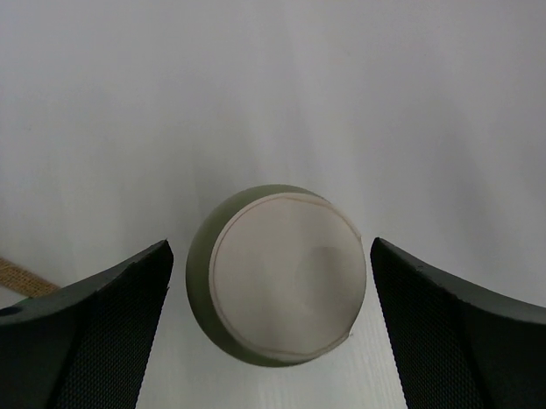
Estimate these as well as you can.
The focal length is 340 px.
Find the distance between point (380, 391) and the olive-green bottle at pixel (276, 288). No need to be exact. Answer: They're about 20 cm apart.
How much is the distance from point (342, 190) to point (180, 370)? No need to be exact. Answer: 17 cm or so.
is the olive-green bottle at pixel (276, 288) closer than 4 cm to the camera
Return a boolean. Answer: false
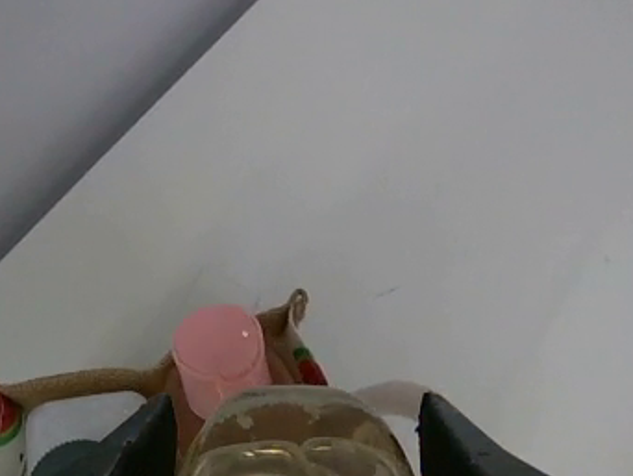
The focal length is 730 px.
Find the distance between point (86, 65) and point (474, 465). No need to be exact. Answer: They're about 43 cm apart.
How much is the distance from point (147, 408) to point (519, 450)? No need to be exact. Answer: 34 cm or so.
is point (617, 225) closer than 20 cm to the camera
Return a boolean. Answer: false
